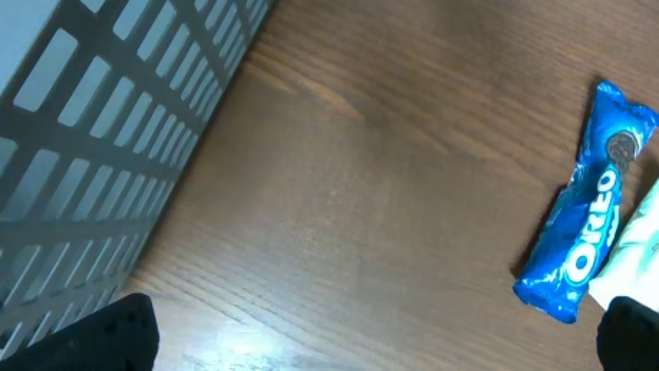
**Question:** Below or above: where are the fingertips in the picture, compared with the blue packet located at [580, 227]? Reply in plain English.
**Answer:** In the picture, the fingertips are below the blue packet located at [580, 227].

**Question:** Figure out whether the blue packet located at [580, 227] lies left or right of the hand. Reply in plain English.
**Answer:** Going by the photo, right.

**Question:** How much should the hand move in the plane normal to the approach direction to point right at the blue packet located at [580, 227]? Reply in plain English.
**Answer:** You'd move 152mm right and 126mm down.

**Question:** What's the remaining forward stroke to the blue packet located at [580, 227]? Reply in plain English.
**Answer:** Estimated 214mm.

